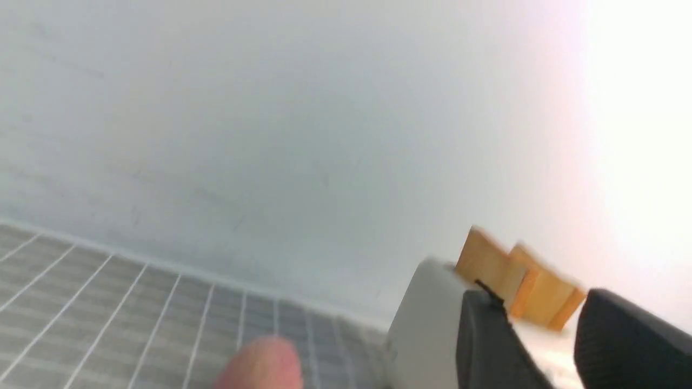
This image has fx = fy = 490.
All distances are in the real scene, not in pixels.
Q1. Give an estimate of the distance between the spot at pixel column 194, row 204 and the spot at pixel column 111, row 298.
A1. approximately 19.6 cm

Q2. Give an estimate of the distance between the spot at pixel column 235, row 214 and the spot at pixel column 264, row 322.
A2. approximately 17.9 cm

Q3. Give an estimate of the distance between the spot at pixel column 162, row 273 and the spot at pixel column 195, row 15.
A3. approximately 36.2 cm

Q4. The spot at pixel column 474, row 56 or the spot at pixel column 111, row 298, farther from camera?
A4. the spot at pixel column 474, row 56

